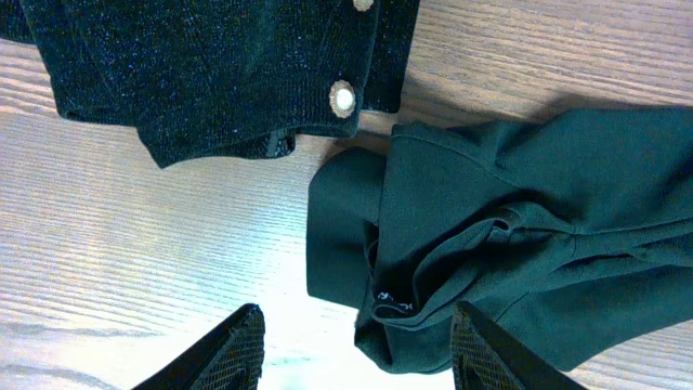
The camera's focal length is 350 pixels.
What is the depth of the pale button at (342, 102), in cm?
22.1
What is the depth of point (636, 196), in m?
0.276
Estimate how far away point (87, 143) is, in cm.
30.0
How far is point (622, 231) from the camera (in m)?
0.264
